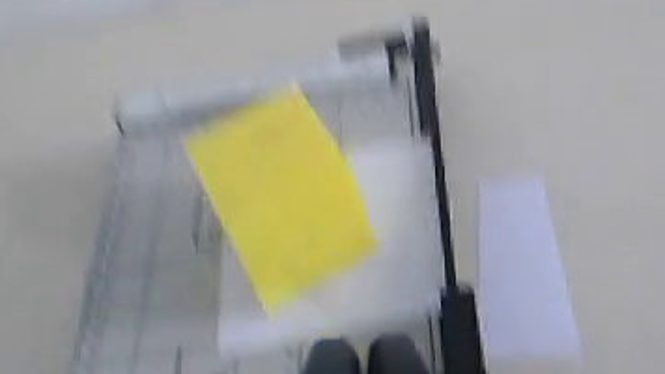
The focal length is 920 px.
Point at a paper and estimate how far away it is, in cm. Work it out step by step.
Location: (525, 313)
Edges: (480, 277), (561, 263)
Size in pixels = sqrt((561 - 480)^2 + (277 - 263)^2) = 82 px
Real size: about 4.1 cm
Depth = focal length * real size / size in pixels = 920 * 4.1 / 82 = 46.0 cm
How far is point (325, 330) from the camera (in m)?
0.418
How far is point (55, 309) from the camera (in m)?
0.514
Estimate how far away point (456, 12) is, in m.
0.606
